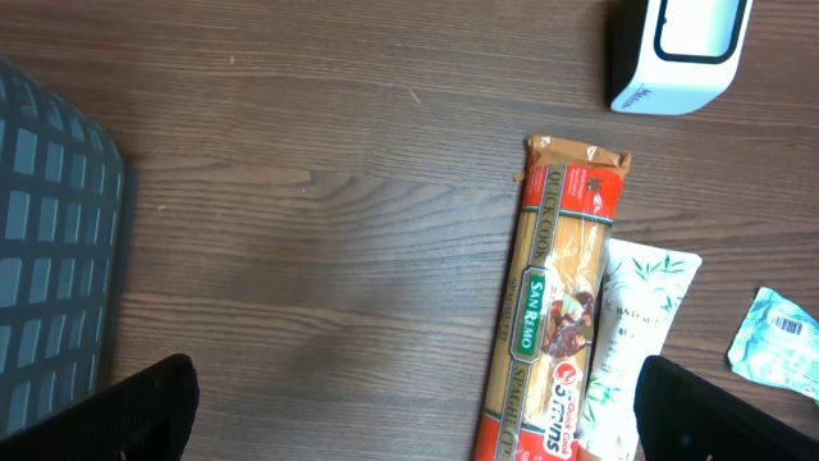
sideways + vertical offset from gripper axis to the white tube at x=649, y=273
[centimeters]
20.8 to the right / 12.0 down
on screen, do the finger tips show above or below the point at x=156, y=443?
above
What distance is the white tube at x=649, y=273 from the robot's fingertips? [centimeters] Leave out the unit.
33.9
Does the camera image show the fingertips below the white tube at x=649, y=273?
yes
